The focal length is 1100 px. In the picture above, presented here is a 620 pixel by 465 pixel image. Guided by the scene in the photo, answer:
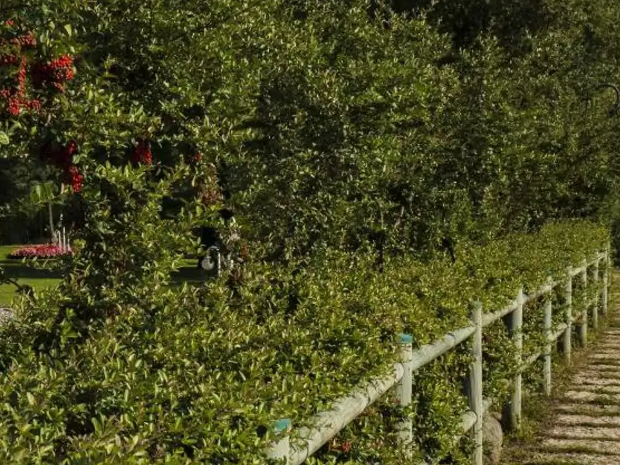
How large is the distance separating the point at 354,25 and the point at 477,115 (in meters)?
1.75

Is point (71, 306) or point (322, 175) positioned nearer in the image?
point (71, 306)

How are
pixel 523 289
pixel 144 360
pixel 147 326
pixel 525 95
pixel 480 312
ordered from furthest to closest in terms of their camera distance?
1. pixel 525 95
2. pixel 523 289
3. pixel 480 312
4. pixel 147 326
5. pixel 144 360

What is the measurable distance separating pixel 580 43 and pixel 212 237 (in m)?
12.2

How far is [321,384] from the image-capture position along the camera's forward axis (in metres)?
3.45

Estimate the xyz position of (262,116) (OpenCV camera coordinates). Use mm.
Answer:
(-321, -757, 7273)

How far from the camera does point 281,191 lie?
6.90 meters

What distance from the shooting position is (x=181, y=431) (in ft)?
8.20

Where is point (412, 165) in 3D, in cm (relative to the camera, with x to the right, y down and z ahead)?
(76, -51, 868)

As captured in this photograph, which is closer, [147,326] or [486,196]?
[147,326]

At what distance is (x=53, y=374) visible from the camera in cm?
267

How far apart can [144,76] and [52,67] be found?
105cm

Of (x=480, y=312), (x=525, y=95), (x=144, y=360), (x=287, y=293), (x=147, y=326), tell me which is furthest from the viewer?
(x=525, y=95)

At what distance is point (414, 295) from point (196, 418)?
3134 millimetres

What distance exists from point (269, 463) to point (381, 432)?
187cm

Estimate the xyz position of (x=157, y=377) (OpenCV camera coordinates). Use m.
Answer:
(-0.40, 0.38, 2.83)

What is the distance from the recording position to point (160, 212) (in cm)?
451

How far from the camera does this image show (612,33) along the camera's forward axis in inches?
806

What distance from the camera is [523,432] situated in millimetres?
8610

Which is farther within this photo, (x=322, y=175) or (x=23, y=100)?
(x=322, y=175)

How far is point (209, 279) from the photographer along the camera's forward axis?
4878mm

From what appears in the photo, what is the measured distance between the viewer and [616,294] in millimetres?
21543

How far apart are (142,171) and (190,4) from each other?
7.53ft
